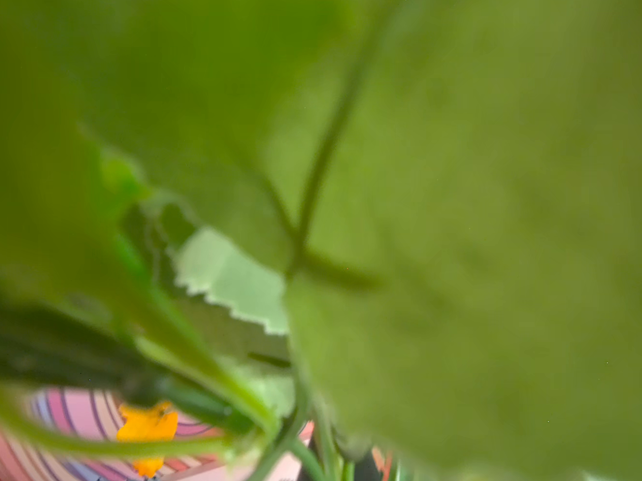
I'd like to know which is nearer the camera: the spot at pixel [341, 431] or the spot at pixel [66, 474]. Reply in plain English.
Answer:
The spot at pixel [341, 431] is closest.
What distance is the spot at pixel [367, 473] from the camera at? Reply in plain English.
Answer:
The depth is 6.9 cm.
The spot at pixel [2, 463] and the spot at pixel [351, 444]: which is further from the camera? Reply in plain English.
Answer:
The spot at pixel [2, 463] is further.
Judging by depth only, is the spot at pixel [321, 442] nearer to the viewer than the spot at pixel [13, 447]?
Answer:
yes
